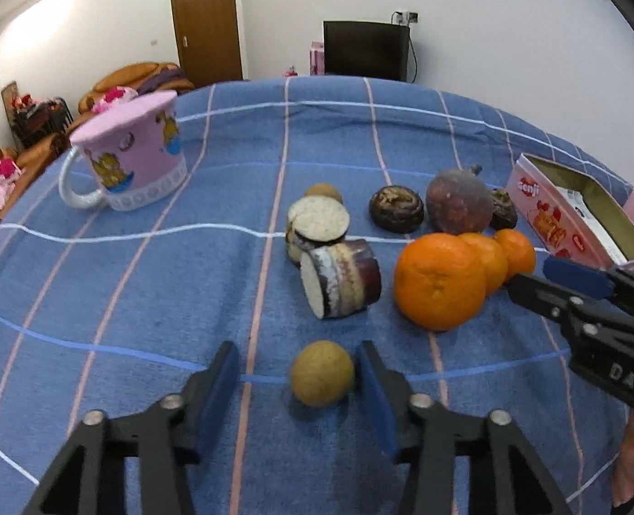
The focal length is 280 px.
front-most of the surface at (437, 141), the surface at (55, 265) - The surface at (55, 265).
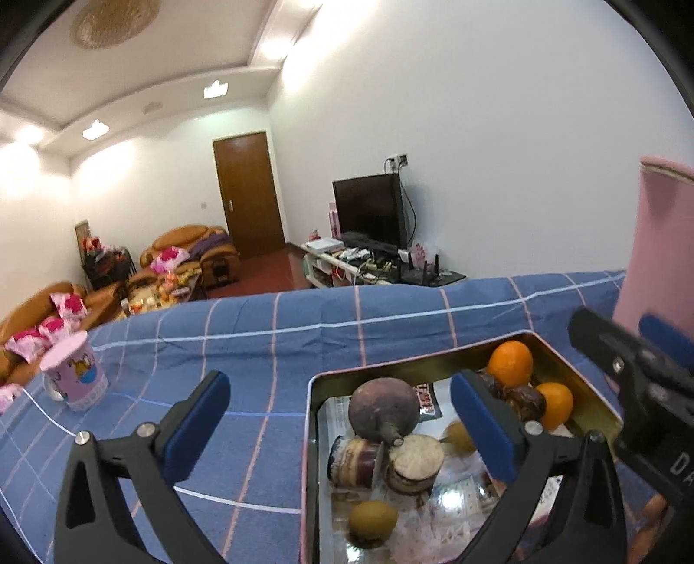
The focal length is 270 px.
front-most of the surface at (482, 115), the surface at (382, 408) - The surface at (382, 408).
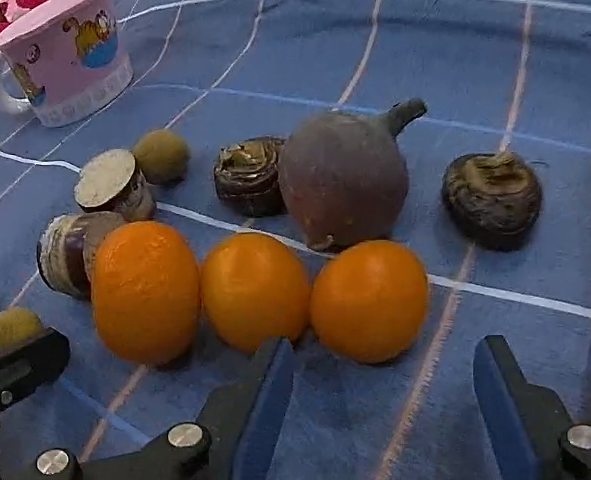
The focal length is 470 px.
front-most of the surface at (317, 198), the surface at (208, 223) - The surface at (317, 198).
